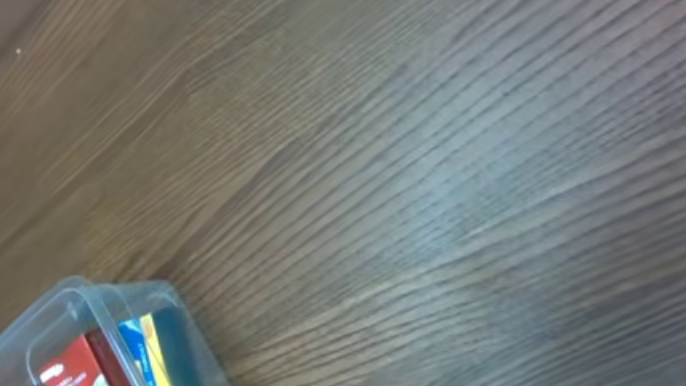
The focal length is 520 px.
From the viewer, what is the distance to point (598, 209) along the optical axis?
0.321m

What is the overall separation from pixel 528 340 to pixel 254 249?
199 millimetres

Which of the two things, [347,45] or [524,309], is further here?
[347,45]

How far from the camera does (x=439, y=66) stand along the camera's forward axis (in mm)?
352

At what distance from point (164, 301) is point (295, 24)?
0.235 metres

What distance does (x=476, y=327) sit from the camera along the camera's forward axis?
0.341 m

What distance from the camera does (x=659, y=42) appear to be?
315 mm

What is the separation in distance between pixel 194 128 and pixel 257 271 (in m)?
0.126

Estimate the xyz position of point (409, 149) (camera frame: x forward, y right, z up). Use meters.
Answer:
(0.357, 0.043, 0.028)

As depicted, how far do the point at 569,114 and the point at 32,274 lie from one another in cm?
47.3

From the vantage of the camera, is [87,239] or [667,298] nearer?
[667,298]

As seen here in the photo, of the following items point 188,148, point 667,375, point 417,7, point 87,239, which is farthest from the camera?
point 87,239

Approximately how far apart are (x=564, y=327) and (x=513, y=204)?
8.0 centimetres

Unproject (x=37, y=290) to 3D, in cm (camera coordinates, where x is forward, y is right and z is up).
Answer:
(46.7, -29.5, -9.4)

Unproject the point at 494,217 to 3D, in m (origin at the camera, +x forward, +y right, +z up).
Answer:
(0.339, 0.094, -0.016)

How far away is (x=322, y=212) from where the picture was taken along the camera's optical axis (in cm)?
37.6

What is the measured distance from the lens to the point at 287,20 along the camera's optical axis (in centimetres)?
38.8

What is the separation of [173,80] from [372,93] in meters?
0.169

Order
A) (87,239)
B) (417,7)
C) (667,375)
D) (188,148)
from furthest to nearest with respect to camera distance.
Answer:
(87,239) > (188,148) > (417,7) > (667,375)

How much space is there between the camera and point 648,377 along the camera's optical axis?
31.0cm

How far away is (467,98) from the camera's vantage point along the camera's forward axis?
34.7cm

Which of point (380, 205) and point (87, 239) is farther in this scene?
point (87, 239)

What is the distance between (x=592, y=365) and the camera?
0.319m
